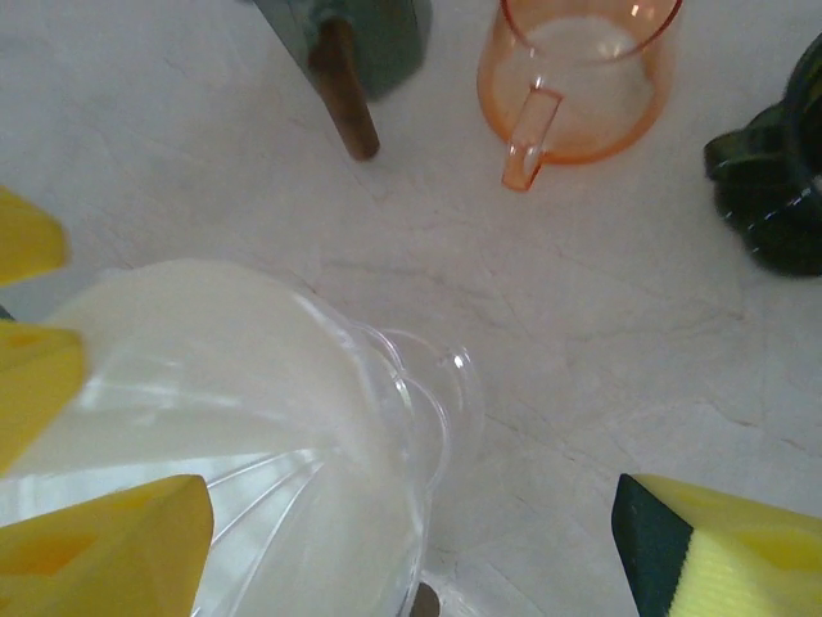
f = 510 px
the dripper @ x=418, y=424 less than 11 centimetres from the end effector fingertips
Yes or no?
Answer: No
the filter @ x=194, y=346 less than 10 centimetres from the end effector fingertips
Yes or no?
Answer: No
